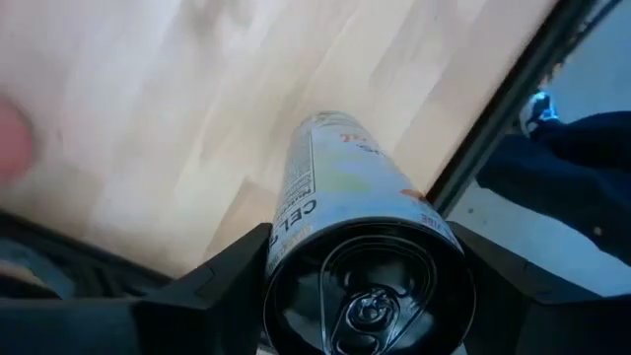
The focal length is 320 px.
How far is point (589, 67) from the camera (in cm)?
110.6
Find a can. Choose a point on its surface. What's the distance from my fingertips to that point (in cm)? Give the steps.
Where the fingertips would meet: pixel (348, 236), depth ~ 11.0 cm
Can: pixel (371, 292), depth ~ 8.5 cm
Ahead = object depth - fingertip depth = 8.5 - 11.0 = -2.5 cm
Right of the fingertips ~ 0.4 cm
Down from the fingertips ~ 1.1 cm
Distance = sqrt(ahead**2 + right**2 + down**2) = sqrt((-2.5)**2 + 0.4**2 + 1.1**2) = 2.8 cm
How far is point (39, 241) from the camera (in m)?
0.24
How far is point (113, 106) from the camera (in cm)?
23.1
